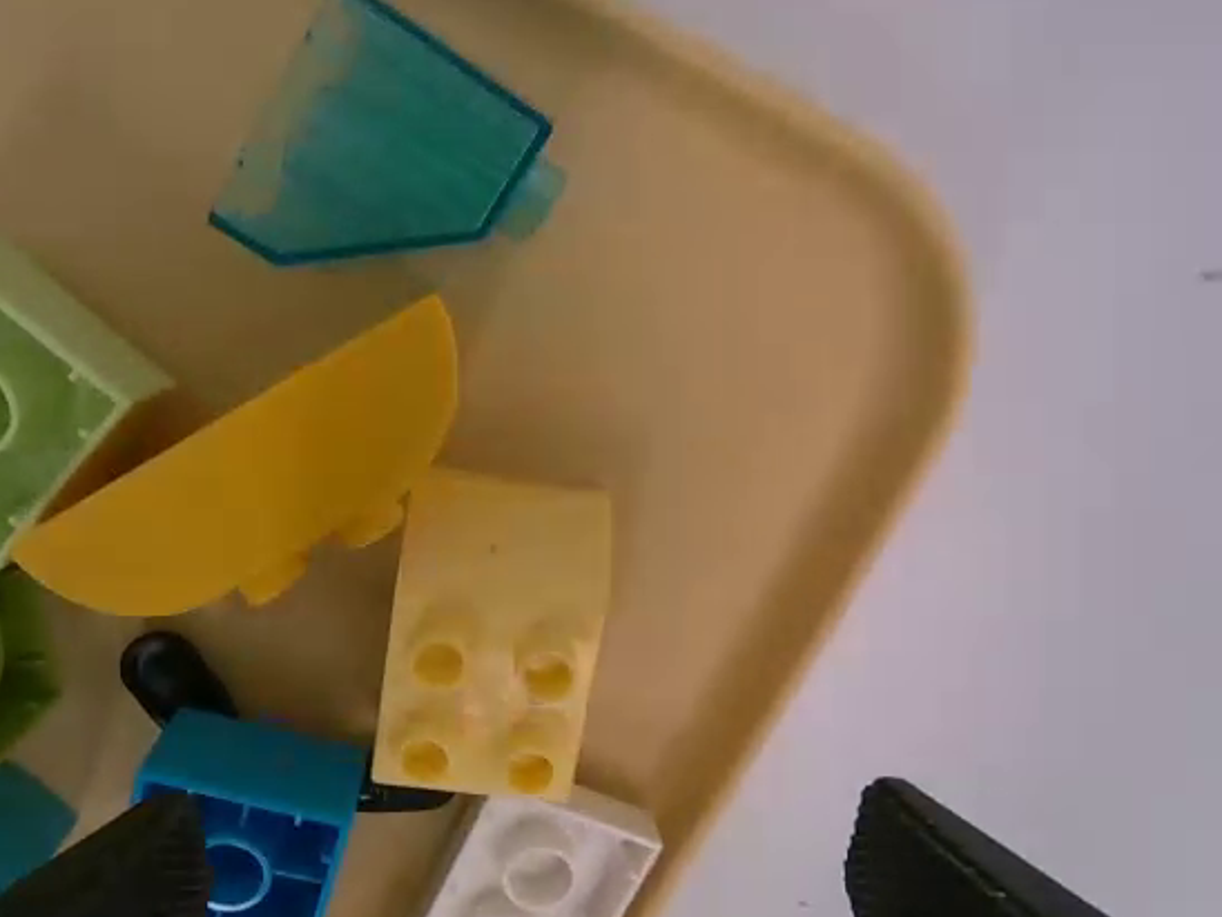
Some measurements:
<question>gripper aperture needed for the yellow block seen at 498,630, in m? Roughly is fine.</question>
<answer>0.03 m</answer>
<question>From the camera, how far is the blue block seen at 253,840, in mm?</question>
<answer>131 mm</answer>
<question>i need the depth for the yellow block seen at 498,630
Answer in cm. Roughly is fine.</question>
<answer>13 cm</answer>
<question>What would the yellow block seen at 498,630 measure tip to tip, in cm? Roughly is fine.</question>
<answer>5 cm</answer>
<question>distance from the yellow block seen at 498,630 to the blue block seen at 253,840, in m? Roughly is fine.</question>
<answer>0.05 m</answer>
